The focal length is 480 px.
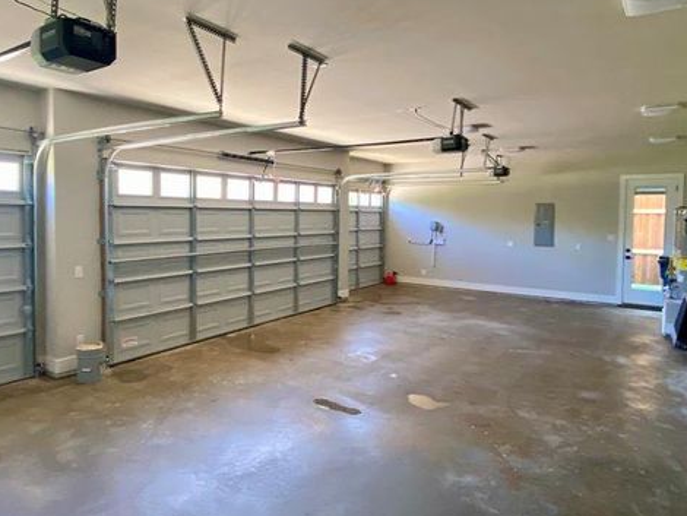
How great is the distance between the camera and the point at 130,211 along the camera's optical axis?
16.6ft

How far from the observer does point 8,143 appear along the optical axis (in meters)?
4.15

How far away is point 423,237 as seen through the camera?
11.1m

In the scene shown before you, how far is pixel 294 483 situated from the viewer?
9.70 feet

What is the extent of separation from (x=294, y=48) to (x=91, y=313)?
11.2ft

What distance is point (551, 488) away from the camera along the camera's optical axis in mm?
3002

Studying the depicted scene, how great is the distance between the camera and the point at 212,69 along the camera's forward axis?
11.2 ft

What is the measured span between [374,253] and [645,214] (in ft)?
16.9

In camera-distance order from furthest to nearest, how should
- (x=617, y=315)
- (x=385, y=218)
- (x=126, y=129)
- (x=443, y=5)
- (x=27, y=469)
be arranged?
(x=385, y=218) > (x=617, y=315) > (x=126, y=129) > (x=27, y=469) > (x=443, y=5)

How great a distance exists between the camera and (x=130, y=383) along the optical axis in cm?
450

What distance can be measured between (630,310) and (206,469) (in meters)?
8.22

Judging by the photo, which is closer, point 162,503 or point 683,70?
point 162,503

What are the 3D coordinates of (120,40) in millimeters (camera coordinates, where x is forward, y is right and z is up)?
(2888, -1409, 1372)

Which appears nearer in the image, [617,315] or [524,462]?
[524,462]

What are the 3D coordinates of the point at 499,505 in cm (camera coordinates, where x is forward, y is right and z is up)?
(282, 85, -137)

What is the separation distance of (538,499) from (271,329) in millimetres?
4437

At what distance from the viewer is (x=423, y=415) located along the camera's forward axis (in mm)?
4026

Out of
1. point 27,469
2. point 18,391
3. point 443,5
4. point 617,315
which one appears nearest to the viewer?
point 443,5

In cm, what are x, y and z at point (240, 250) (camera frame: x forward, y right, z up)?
(654, -144, 11)

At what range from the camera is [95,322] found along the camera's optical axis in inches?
189

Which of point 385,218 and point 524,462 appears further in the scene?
point 385,218

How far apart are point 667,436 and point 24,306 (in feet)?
18.0

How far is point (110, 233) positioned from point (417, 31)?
365 cm
